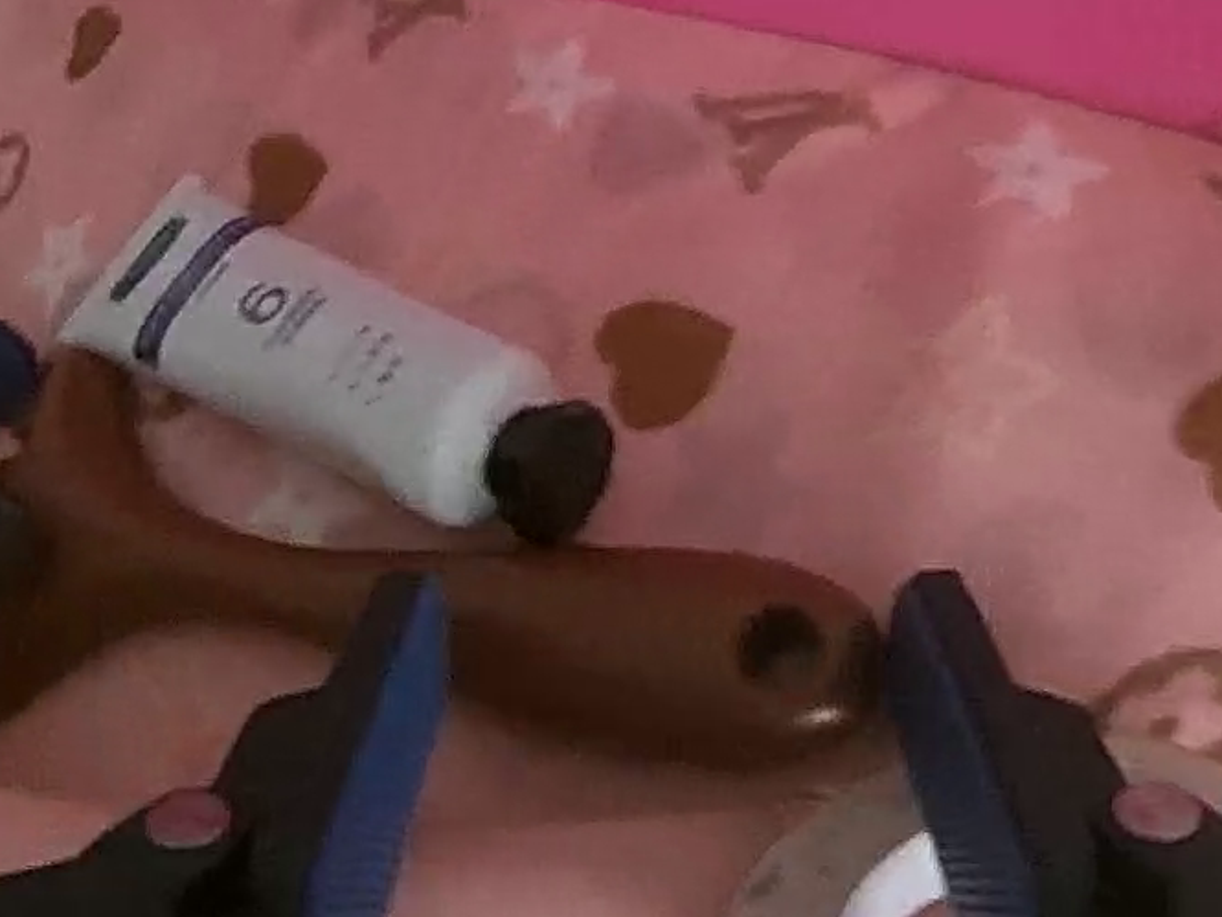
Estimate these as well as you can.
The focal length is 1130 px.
### If the camera were level and pointing due south, would the tube be toward the east or west?
East

### If this photo were rotated 360 degrees, which side would the tube be on, right or left?
Left

